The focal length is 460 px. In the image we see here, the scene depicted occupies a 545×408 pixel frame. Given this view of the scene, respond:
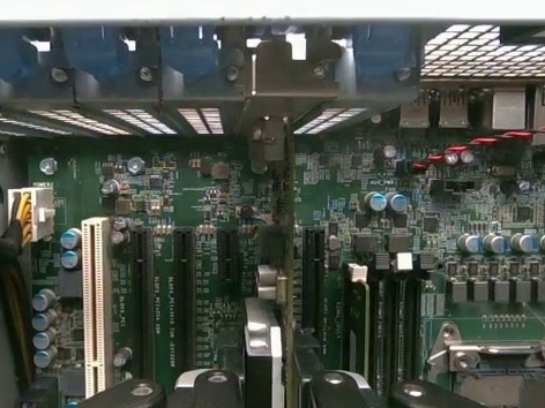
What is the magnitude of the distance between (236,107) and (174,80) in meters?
0.021

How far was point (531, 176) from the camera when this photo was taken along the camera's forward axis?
0.229 meters

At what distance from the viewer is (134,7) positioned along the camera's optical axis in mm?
64

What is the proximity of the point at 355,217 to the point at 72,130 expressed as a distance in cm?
13.3

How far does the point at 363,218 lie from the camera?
223mm

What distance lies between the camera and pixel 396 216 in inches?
8.82

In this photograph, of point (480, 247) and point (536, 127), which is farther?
point (480, 247)

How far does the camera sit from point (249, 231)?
21.9cm

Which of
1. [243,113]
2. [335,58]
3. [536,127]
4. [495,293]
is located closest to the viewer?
[335,58]

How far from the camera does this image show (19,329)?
0.202 m

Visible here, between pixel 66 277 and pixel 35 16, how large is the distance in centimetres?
17.0

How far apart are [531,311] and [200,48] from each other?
8.48 inches

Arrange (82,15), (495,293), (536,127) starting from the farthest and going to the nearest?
(495,293) > (536,127) > (82,15)

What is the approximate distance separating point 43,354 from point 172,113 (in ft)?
0.486

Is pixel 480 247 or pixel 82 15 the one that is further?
pixel 480 247

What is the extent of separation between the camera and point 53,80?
102 millimetres

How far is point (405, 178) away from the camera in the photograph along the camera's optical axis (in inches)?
8.79

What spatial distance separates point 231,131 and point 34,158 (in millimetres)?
96

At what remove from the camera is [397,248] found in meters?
0.218

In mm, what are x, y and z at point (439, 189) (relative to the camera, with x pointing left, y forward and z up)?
(-80, 224, 7)

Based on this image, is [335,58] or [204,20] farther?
[335,58]

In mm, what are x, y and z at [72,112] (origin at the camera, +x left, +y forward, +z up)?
(56, 123, 26)

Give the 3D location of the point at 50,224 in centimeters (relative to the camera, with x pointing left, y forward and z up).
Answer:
(10.2, 20.3, -0.9)
